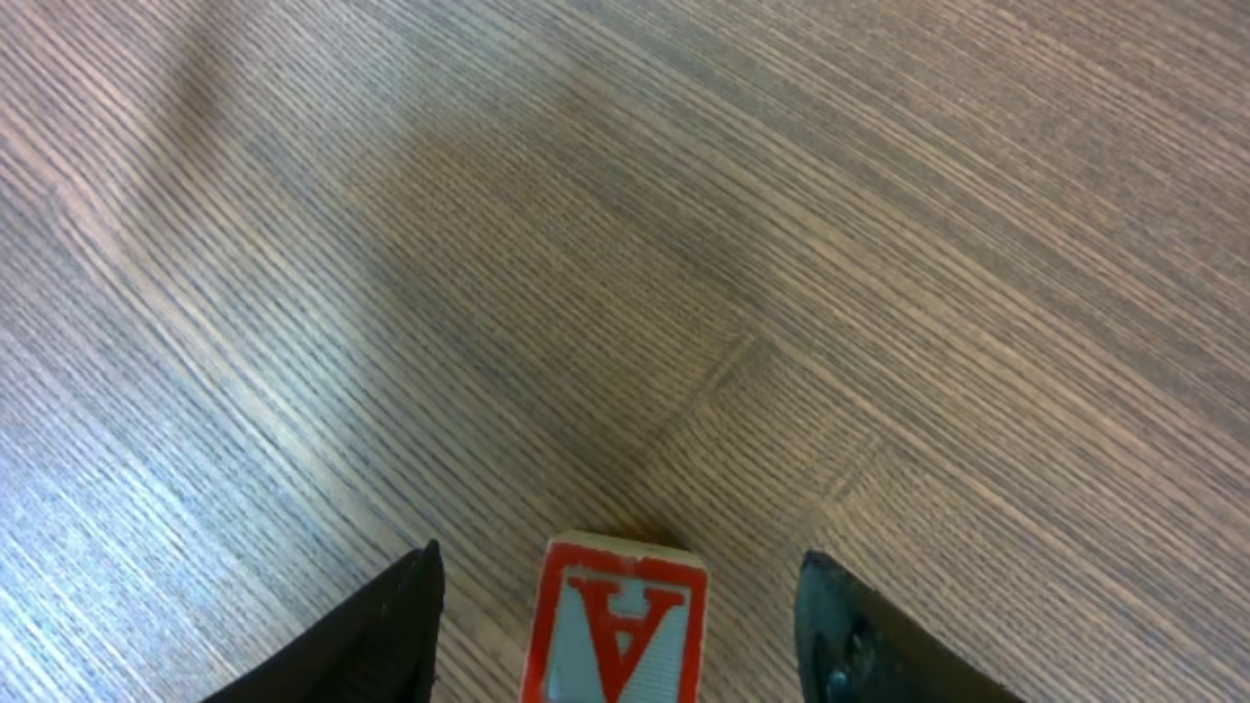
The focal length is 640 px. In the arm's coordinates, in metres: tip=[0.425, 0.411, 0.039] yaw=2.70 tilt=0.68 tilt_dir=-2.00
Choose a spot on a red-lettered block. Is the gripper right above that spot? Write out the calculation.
Red-lettered block: pixel (622, 635)
Spot straight below the gripper: (619, 572)
Offset right in the image: about 0.000 m
Offset up in the image: about -0.011 m
Image right, in the arm's axes = (cos(yaw), sin(yaw)) = (cos(2.70), sin(2.70)) = (-0.904, 0.427)
Image up, in the arm's axes = (-sin(yaw), cos(yaw)) = (-0.427, -0.904)
Move = offset right * image right + offset up * image up = 0.000 * (-0.904, 0.427) + (-0.011) * (-0.427, -0.904) = (0.005, 0.010) m
New position = tip + move = (0.425, 0.411) + (0.005, 0.010) = (0.430, 0.421) m
Length of the move = sqrt(0.005^2 + 0.010^2) = 0.011 m
Lined up (within 0.02 m)? 0.011 < 0.02, so yes
